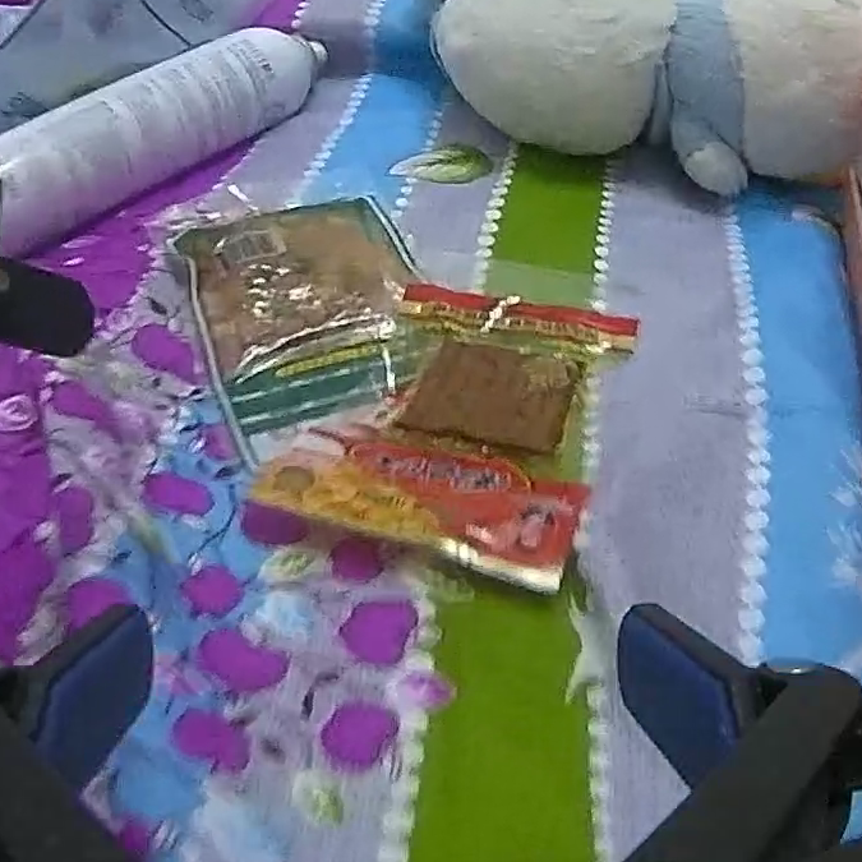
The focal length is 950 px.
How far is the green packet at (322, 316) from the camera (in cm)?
37.7
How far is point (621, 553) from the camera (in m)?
0.268
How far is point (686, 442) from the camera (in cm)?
30.2
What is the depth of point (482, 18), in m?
0.428
